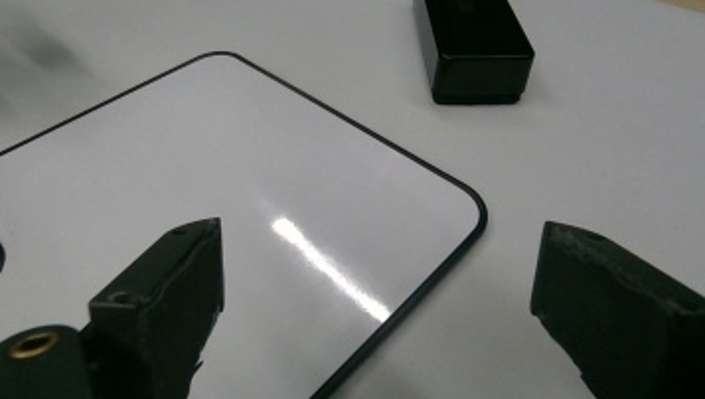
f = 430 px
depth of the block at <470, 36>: 232 mm
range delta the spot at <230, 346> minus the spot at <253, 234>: -32 mm
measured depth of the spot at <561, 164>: 205 mm
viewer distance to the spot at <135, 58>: 279 mm
